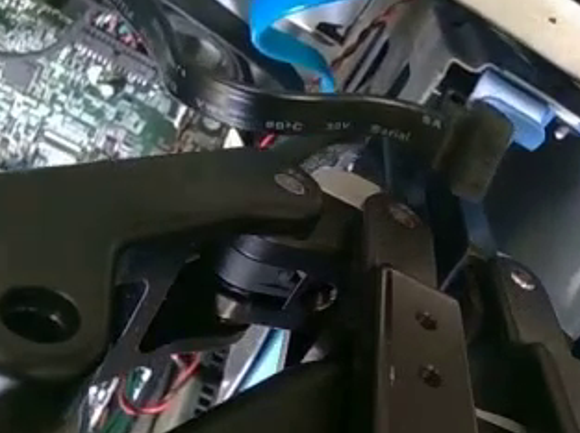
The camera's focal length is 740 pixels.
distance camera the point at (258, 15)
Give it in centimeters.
Estimated at 14.1 centimeters.
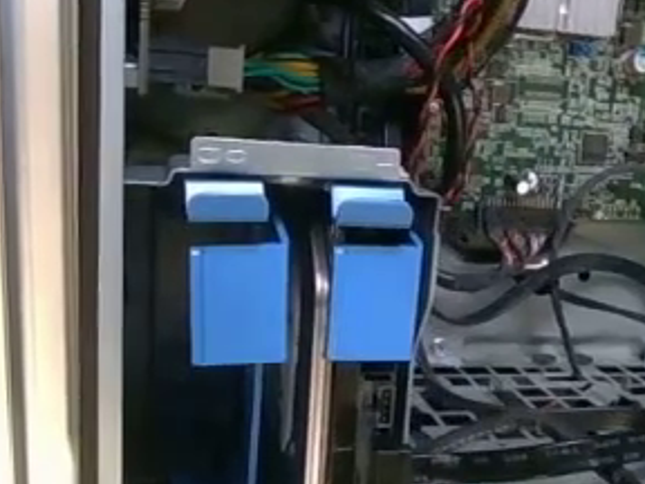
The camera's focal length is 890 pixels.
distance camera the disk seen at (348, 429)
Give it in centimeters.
Estimated at 20.4 centimeters.
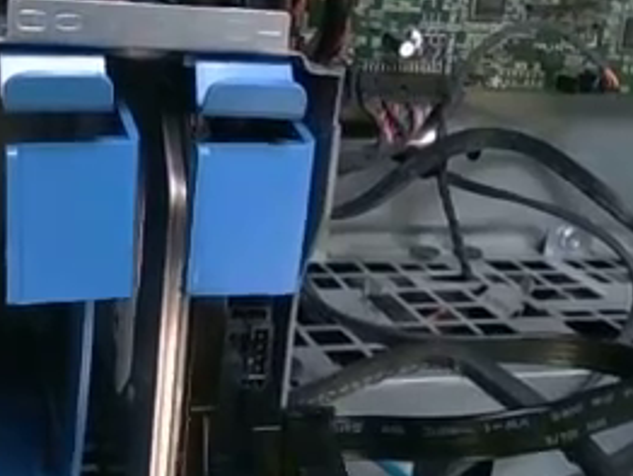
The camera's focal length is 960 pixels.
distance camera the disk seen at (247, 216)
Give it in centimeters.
Estimated at 15.6 centimeters.
